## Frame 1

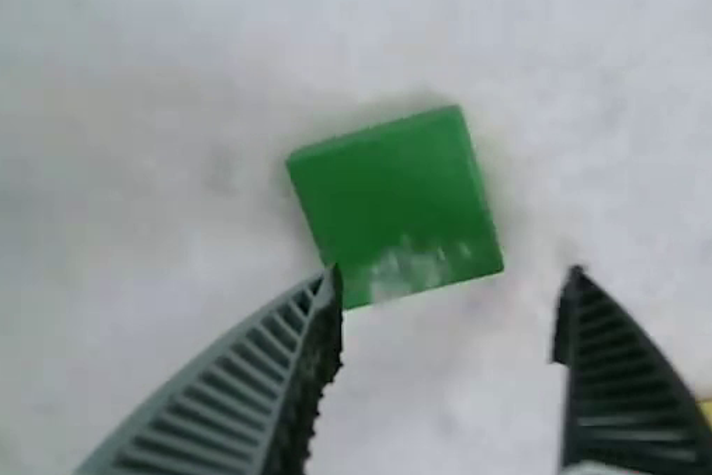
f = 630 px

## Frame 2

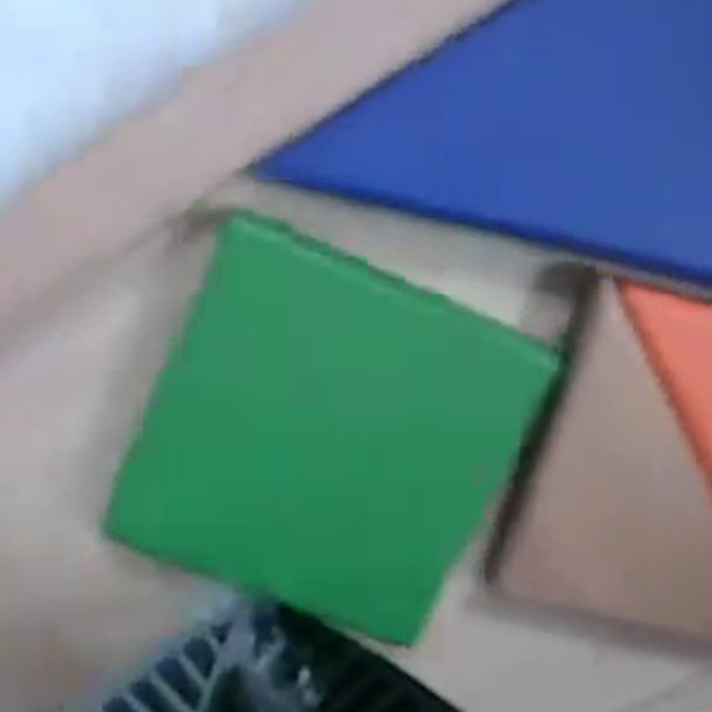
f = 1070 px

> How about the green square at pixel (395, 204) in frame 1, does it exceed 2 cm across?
yes
